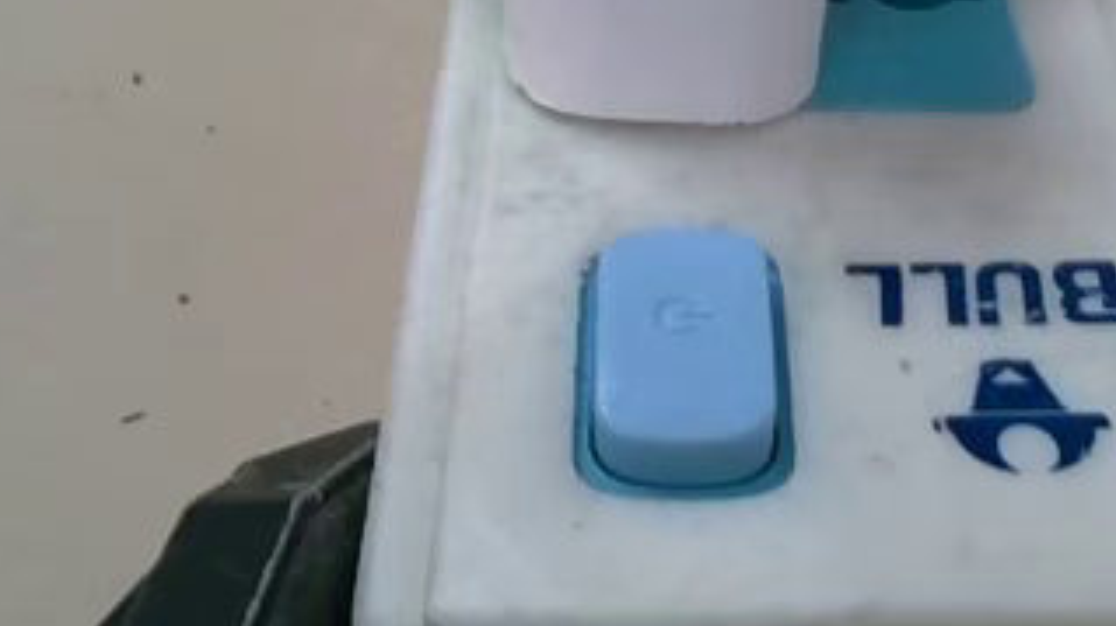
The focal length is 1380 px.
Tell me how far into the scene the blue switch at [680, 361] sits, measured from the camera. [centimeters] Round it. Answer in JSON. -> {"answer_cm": 8}
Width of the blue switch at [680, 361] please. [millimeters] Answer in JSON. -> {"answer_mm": 12}
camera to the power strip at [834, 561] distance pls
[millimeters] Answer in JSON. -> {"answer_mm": 75}
